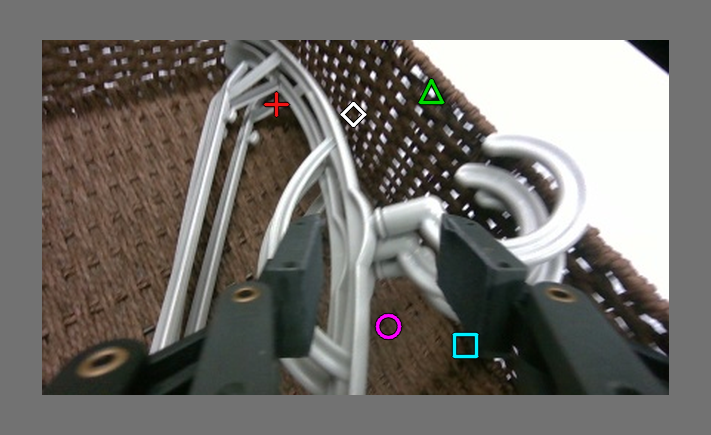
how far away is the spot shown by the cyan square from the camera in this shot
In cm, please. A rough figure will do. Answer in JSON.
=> {"result_cm": 21}
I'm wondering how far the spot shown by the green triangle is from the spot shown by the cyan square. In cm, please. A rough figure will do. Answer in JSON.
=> {"result_cm": 16}
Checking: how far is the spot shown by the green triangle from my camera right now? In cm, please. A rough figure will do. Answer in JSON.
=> {"result_cm": 16}
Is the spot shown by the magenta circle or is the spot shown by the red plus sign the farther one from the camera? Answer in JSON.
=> {"result": "spot shown by the red plus sign"}
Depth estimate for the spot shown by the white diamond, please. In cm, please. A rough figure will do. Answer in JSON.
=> {"result_cm": 23}
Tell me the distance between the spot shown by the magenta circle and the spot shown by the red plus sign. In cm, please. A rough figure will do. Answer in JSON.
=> {"result_cm": 18}
